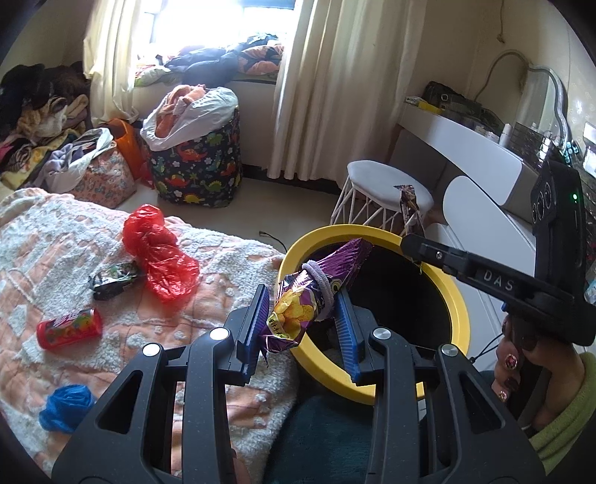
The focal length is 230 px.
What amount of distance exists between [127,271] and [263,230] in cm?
91.6

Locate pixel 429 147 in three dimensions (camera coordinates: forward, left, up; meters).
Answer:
(1.165, -0.808, 0.549)

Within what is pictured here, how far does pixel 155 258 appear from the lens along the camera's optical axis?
0.23 meters

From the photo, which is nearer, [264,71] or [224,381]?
[224,381]

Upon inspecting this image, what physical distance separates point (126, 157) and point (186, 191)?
1.882ft

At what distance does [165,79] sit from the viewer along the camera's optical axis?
1.05 meters

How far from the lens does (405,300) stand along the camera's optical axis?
1.164 ft

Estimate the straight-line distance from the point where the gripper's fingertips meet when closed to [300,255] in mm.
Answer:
161

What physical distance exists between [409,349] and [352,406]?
0.574 feet

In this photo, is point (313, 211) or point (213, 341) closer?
point (213, 341)

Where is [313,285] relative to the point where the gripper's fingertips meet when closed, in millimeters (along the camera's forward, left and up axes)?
(-27, -7, 13)

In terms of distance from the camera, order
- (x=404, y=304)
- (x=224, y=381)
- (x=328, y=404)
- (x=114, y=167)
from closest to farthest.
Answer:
1. (x=224, y=381)
2. (x=328, y=404)
3. (x=404, y=304)
4. (x=114, y=167)

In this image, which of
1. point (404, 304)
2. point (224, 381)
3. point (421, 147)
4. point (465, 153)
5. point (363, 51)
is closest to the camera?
point (224, 381)

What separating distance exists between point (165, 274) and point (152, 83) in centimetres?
158.3

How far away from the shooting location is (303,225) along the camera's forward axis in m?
1.21

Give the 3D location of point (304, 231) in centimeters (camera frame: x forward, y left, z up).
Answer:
(118.1, -3.5, 3.0)

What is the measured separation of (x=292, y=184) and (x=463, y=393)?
146.8cm

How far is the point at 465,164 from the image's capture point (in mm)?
563

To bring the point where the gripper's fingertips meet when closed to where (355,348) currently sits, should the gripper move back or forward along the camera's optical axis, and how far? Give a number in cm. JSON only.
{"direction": "back", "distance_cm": 5.9}

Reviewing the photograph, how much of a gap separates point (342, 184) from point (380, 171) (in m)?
0.54

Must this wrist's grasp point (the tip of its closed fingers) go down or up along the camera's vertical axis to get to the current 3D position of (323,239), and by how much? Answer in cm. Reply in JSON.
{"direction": "up", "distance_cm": 3.1}

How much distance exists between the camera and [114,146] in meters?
0.94

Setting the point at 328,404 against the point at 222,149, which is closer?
the point at 328,404

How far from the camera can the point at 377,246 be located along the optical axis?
36.3cm

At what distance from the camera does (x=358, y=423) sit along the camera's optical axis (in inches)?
6.25

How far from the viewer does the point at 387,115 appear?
41.41 inches

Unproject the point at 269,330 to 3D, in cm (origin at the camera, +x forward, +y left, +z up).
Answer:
(9.3, 1.2, -4.0)
